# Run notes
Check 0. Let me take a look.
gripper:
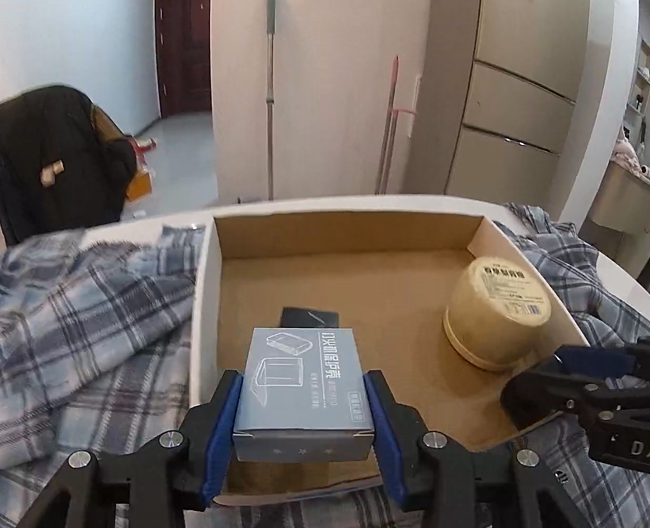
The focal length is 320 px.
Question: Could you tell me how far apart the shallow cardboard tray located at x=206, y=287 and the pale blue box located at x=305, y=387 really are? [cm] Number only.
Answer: 9.5

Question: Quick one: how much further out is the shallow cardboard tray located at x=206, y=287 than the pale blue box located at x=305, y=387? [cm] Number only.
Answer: 6.6

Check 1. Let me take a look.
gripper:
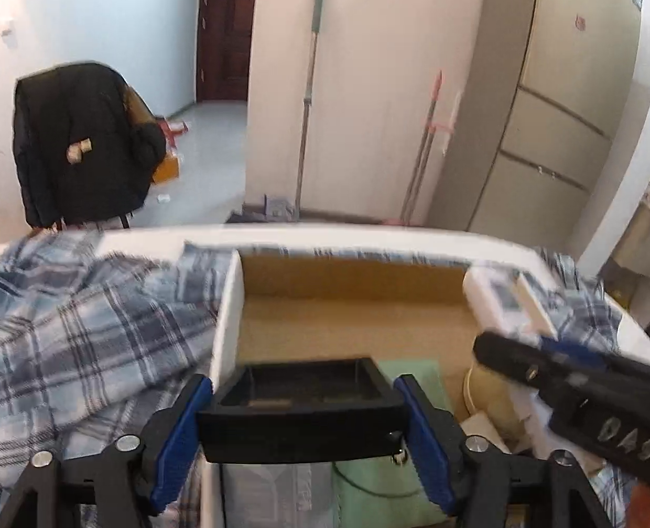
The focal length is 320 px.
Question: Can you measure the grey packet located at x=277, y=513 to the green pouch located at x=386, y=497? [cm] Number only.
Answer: 5.4

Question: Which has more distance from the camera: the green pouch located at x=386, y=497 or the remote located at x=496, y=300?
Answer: remote

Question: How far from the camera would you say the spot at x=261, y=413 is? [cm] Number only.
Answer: 8.8

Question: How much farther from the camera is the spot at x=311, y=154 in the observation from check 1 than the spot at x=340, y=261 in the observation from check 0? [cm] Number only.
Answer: 119.9

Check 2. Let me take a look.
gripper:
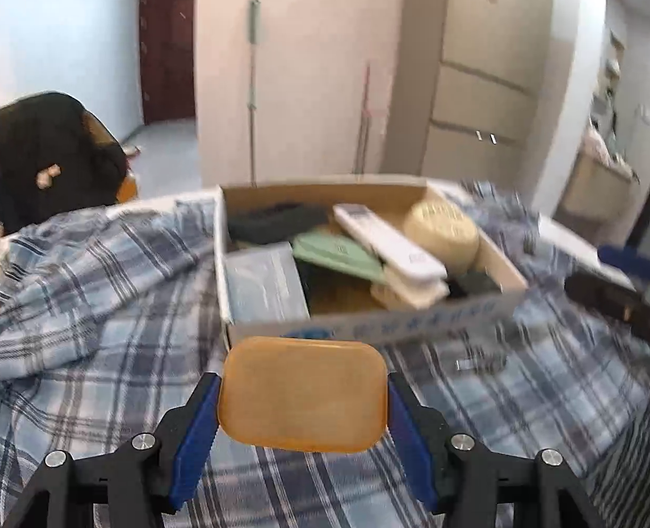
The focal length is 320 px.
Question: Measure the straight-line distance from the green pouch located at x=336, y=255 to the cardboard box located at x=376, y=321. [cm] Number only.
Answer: 6.3

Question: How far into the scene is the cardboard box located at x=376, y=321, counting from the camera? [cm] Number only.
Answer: 19.6

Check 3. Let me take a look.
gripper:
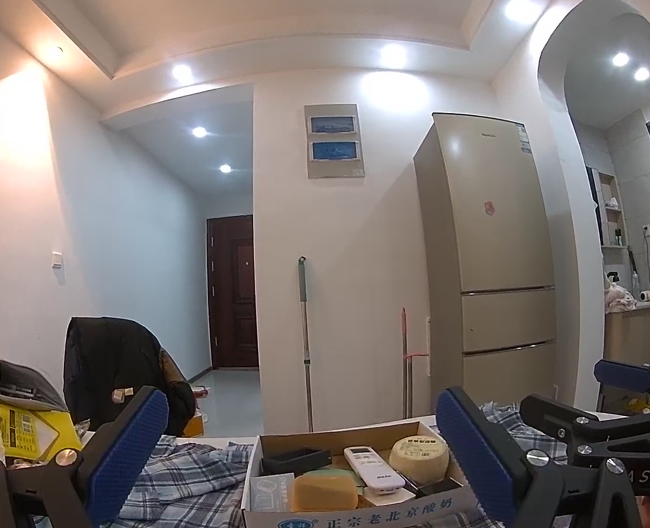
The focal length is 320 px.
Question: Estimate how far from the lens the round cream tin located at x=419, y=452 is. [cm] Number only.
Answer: 31.2

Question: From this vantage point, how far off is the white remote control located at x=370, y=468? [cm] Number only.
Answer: 31.0

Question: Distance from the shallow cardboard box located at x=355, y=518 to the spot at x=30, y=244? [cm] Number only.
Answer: 200.6

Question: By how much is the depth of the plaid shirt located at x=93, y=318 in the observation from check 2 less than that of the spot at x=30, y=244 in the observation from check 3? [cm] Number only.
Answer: 104.8

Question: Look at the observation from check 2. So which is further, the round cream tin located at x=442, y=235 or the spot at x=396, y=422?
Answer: round cream tin located at x=442, y=235

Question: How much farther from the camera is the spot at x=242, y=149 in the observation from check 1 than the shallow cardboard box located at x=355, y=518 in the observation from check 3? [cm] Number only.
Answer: 223.1

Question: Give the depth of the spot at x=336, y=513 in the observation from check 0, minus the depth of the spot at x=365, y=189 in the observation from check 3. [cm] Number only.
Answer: -168.3

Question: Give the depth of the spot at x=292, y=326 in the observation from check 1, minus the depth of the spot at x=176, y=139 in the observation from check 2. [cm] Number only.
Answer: -284.2

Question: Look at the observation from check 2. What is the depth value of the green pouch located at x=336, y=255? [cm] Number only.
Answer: 23.7

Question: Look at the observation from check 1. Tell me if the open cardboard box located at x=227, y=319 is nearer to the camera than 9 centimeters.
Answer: No.

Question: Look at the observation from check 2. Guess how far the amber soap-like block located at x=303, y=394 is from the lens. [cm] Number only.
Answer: 10.3

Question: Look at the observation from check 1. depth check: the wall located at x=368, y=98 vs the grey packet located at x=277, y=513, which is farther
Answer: wall

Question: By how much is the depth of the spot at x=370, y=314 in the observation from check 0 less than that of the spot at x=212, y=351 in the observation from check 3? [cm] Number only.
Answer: 406.0

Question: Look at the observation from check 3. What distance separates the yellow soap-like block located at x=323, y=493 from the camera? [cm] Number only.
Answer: 24.2

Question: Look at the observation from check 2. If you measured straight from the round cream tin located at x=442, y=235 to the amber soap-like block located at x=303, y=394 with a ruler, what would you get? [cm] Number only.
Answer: 20.3

